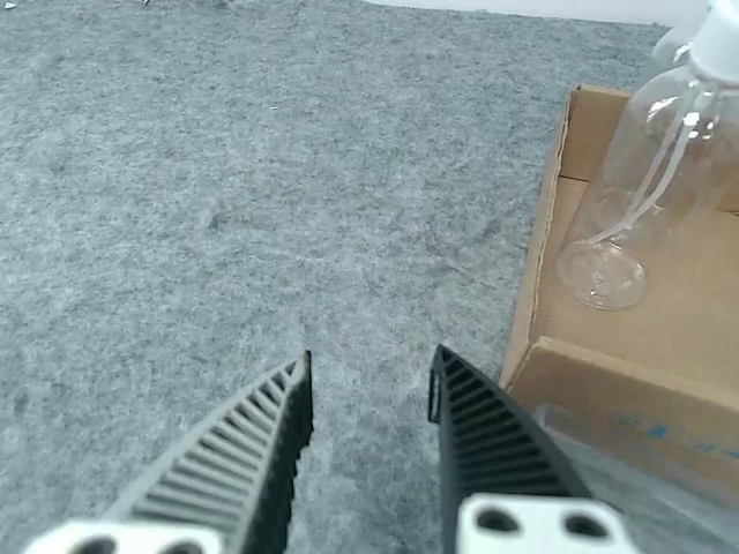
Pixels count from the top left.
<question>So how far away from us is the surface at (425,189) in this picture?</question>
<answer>roughly 30.4 centimeters</answer>
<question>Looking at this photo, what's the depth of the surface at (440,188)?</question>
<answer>roughly 30.5 centimeters</answer>
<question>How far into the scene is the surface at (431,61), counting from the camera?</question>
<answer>roughly 38.7 centimeters</answer>
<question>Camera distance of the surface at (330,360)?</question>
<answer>roughly 23.5 centimeters</answer>
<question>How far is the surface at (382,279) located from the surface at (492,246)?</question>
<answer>roughly 6.4 centimeters</answer>
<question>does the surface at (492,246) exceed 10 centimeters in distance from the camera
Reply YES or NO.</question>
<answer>YES</answer>
